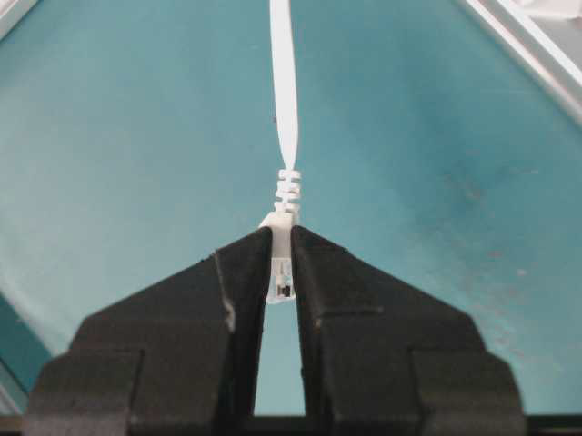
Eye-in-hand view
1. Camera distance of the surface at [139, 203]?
Approx. 24.8 centimeters.
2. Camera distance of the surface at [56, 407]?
Approx. 6.9 centimeters.
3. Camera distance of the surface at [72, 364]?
Approx. 7.4 centimeters.
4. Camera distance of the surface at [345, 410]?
Approx. 7.0 centimeters.
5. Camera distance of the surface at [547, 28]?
Approx. 20.0 centimeters.
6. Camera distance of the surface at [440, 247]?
Approx. 22.7 centimeters.
